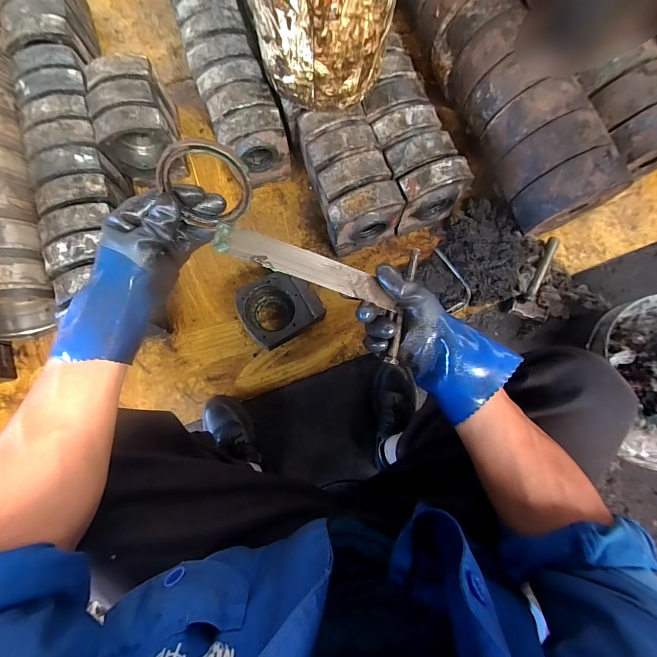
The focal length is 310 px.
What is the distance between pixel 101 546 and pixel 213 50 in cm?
95.3

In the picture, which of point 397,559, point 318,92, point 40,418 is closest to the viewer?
point 40,418

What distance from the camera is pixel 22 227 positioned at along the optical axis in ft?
2.168

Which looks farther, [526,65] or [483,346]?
[526,65]

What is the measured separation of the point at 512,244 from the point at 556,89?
314mm

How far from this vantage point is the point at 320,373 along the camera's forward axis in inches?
31.24

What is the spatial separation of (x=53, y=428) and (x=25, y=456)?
0.088ft

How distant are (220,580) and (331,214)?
637mm

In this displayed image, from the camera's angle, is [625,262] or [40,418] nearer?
[40,418]

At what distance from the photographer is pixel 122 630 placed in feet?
0.815

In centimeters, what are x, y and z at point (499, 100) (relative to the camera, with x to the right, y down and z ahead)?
(38.2, -50.8, 69.6)

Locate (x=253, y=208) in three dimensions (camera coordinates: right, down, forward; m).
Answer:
(-0.204, -0.329, 0.853)

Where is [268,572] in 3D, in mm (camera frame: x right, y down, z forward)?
(-54, 223, 285)

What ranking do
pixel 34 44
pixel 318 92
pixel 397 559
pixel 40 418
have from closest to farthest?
pixel 40 418 < pixel 397 559 < pixel 318 92 < pixel 34 44

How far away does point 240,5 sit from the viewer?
751 millimetres

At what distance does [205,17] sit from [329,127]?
1.333 feet

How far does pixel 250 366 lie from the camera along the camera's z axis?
78.9 cm

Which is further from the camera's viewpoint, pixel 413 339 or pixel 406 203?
pixel 406 203

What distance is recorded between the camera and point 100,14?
3.056ft

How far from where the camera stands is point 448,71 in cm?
78.8

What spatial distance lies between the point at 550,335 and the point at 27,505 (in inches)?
38.21

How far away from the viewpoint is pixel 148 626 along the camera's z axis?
24.7 cm

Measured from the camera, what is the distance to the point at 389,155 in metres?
0.695
